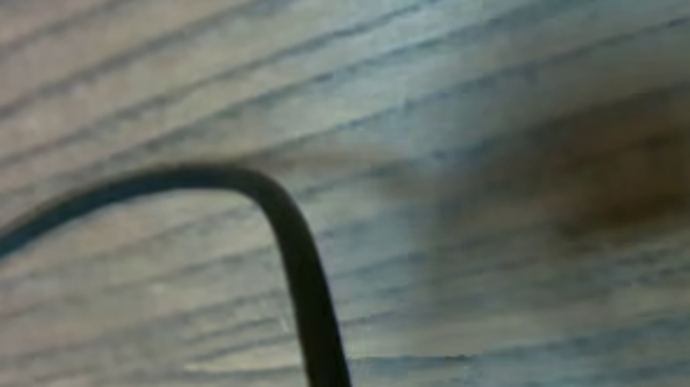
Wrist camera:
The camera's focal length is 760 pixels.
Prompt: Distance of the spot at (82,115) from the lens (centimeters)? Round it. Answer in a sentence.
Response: From where the picture was taken, the spot at (82,115) is about 15 centimeters away.

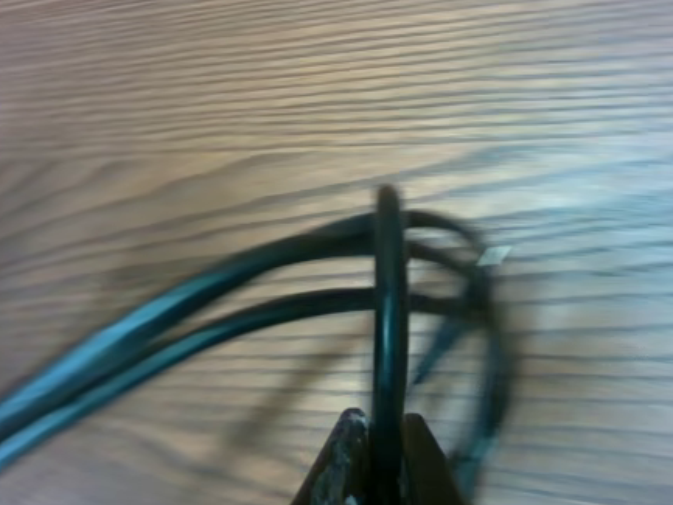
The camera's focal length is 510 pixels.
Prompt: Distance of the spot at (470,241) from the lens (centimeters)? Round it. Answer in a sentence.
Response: From where the picture was taken, the spot at (470,241) is about 18 centimeters away.

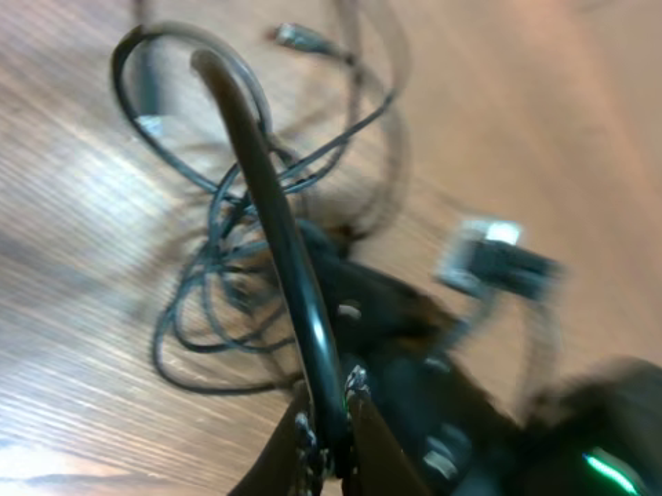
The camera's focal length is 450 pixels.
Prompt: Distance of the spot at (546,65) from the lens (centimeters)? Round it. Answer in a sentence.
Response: From where the picture was taken, the spot at (546,65) is about 40 centimeters away.

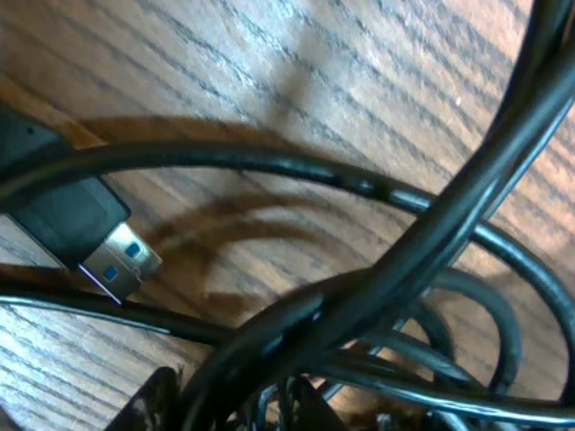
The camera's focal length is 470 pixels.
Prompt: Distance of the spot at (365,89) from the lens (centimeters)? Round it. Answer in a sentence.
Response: From where the picture was taken, the spot at (365,89) is about 10 centimeters away.

